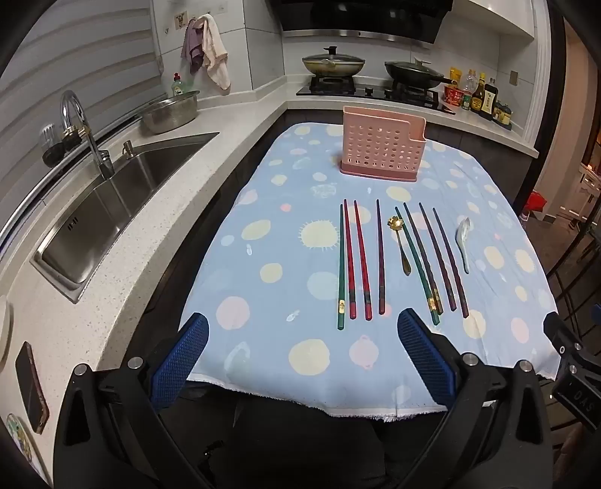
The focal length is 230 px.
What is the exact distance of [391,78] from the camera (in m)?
1.098

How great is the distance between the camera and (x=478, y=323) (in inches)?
9.77

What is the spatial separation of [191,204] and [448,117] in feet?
3.364

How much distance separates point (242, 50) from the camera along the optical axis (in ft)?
2.224

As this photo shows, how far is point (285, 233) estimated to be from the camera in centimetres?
38.4

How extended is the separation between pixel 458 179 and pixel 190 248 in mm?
652

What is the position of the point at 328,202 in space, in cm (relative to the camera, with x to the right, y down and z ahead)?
(5.1, -7.9, 43.3)

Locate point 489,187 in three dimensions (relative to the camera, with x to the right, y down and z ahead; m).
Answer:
(0.539, -0.163, 0.484)

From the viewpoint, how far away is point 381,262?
33.4 centimetres

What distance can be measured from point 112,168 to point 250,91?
2.080 feet

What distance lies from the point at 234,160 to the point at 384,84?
1215 mm

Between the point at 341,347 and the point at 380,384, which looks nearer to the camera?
the point at 380,384

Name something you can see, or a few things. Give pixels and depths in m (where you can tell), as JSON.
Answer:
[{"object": "white ceramic spoon", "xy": [464, 239], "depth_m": 0.357}, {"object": "steel sink", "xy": [112, 211], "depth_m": 0.579}, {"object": "gold flower spoon", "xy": [400, 245], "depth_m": 0.356}, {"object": "metal bowl", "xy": [170, 110], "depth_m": 0.651}, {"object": "phone", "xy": [31, 388]}, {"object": "faucet", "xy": [81, 128]}]

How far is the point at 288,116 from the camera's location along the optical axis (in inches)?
34.89

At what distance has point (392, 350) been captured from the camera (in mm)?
244

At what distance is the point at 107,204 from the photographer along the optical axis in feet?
1.815

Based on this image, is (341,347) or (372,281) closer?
(341,347)
